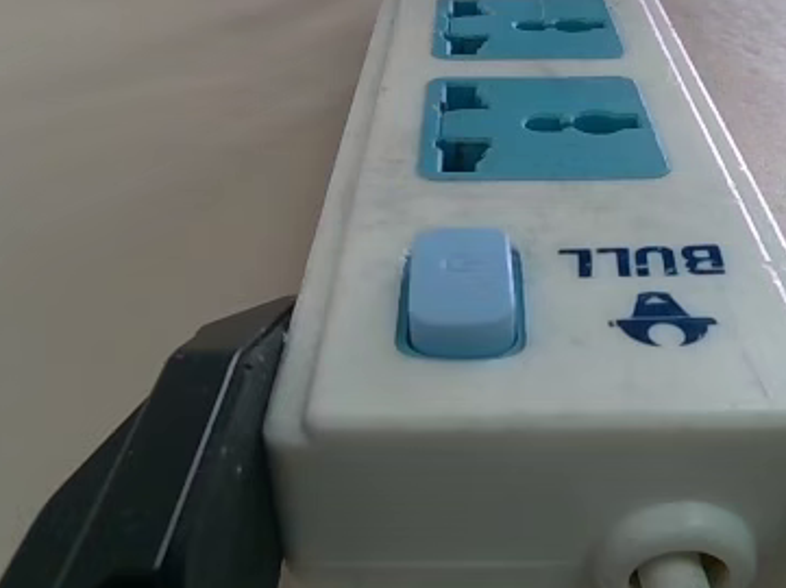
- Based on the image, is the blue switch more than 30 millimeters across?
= No
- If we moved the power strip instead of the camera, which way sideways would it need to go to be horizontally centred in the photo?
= left
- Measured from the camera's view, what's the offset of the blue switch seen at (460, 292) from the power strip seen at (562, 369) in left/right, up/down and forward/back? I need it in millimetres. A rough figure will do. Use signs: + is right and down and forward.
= [-10, -7, 5]
